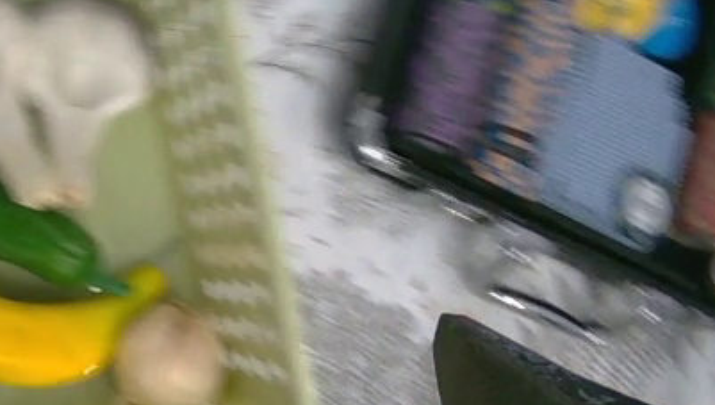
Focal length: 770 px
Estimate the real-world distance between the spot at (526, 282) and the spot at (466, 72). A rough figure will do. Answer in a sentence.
It's about 13 centimetres.

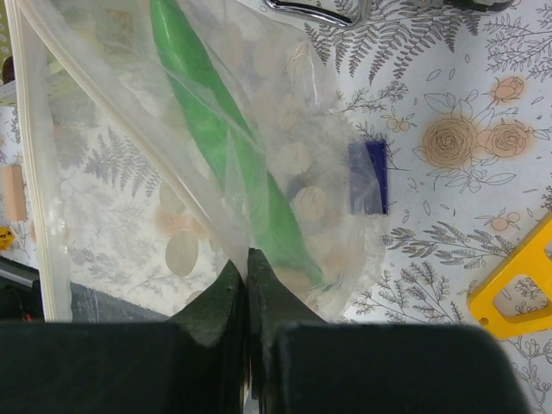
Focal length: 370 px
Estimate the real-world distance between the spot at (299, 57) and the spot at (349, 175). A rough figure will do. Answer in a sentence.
It's about 12 centimetres.

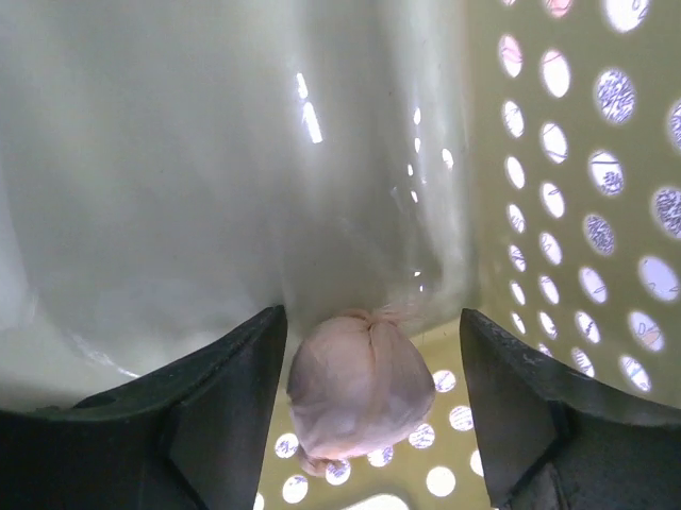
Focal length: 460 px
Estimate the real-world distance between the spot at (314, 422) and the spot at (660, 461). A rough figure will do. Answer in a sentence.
It's about 9 centimetres.

